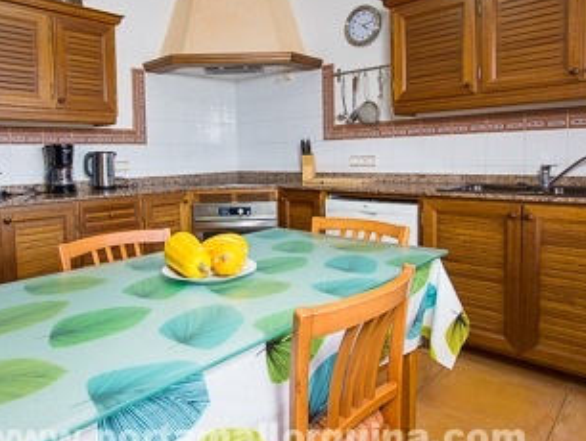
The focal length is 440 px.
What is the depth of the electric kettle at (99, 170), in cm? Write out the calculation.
Edges: (99, 150), (99, 189)
Real size ~ 26.1 cm
Apparent size = 189 - 150 = 39 px
Distance from the camera = focal length * real size / apparent size = 440 * 26.1 / 39 = 294.5 cm
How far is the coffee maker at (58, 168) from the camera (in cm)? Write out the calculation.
Edges: (58, 143), (59, 194)
Real size ~ 32.4 cm
Apparent size = sqrt((59 - 58)**2 + (194 - 143)**2) = 51 px
Distance from the camera = focal length * real size / apparent size = 440 * 32.4 / 51 = 279.5 cm
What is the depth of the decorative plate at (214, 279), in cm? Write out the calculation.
Edges: (162, 275), (257, 269)
Real size ~ 24.1 cm
Apparent size = sqrt((257 - 162)**2 + (275 - 269)**2) = 95 px
Distance from the camera = focal length * real size / apparent size = 440 * 24.1 / 95 = 111.6 cm
